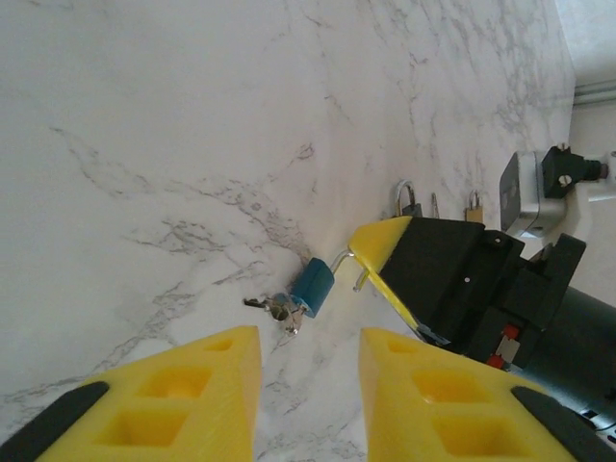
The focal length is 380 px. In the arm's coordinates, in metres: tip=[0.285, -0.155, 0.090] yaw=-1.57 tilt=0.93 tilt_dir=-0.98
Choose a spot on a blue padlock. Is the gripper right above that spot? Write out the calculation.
Blue padlock: at (313, 286)
Going straight down, the gripper lands at: (161, 295)
Error right in the picture ~ 0.078 m
Error up in the picture ~ -0.006 m, after correcting for the viewing angle (in raw pixels, the point is above the landing spot)
Picture right, in the arm's axes = (cos(yaw), sin(yaw)) = (cos(-1.57), sin(-1.57)) = (0.001, -1.000)
Picture up, in the arm's axes = (-sin(yaw), cos(yaw)) = (1.000, 0.001)
Move = error right * picture right + error up * picture up = 0.078 * (0.001, -1.000) + (-0.006) * (1.000, 0.001) = (-0.006, -0.078) m
Goal = tip + move = (0.285, -0.155) + (-0.006, -0.078) = (0.279, -0.233) m
Distance to move = sqrt((-0.006)**2 + (-0.078)**2) = 0.078 m
Lined up (within 0.02 m)? 0.078 >= 0.02, so no
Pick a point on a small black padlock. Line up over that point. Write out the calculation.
Small black padlock: at (408, 200)
Going straight down, the gripper lands at: (161, 295)
Error right in the picture ~ 0.193 m
Error up in the picture ~ 0.042 m
Picture right, in the arm's axes = (cos(yaw), sin(yaw)) = (cos(-1.57), sin(-1.57)) = (0.001, -1.000)
Picture up, in the arm's axes = (-sin(yaw), cos(yaw)) = (1.000, 0.001)
Move = error right * picture right + error up * picture up = 0.193 * (0.001, -1.000) + 0.042 * (1.000, 0.001) = (0.042, -0.193) m
Goal = tip + move = (0.285, -0.155) + (0.042, -0.193) = (0.327, -0.348) m
Distance to move = sqrt(0.042**2 + (-0.193)**2) = 0.198 m
Lined up before moving (within 0.02 m)? 0.198 >= 0.02, so no
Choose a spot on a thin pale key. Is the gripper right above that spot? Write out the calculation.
Thin pale key: at (434, 204)
Going straight down, the gripper lands at: (161, 295)
Error right in the picture ~ 0.234 m
Error up in the picture ~ 0.040 m
Picture right, in the arm's axes = (cos(yaw), sin(yaw)) = (cos(-1.57), sin(-1.57)) = (0.001, -1.000)
Picture up, in the arm's axes = (-sin(yaw), cos(yaw)) = (1.000, 0.001)
Move = error right * picture right + error up * picture up = 0.234 * (0.001, -1.000) + 0.040 * (1.000, 0.001) = (0.040, -0.234) m
Goal = tip + move = (0.285, -0.155) + (0.040, -0.234) = (0.325, -0.389) m
Distance to move = sqrt(0.040**2 + (-0.234)**2) = 0.237 m
Lined up (within 0.02 m)? 0.237 >= 0.02, so no
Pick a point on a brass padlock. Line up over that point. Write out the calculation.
Brass padlock: at (474, 205)
Going straight down, the gripper lands at: (161, 295)
Error right in the picture ~ 0.318 m
Error up in the picture ~ 0.040 m
Picture right, in the arm's axes = (cos(yaw), sin(yaw)) = (cos(-1.57), sin(-1.57)) = (0.001, -1.000)
Picture up, in the arm's axes = (-sin(yaw), cos(yaw)) = (1.000, 0.001)
Move = error right * picture right + error up * picture up = 0.318 * (0.001, -1.000) + 0.040 * (1.000, 0.001) = (0.040, -0.318) m
Goal = tip + move = (0.285, -0.155) + (0.040, -0.318) = (0.325, -0.473) m
Distance to move = sqrt(0.040**2 + (-0.318)**2) = 0.321 m
Lined up before moving (within 0.02 m)? 0.321 >= 0.02, so no
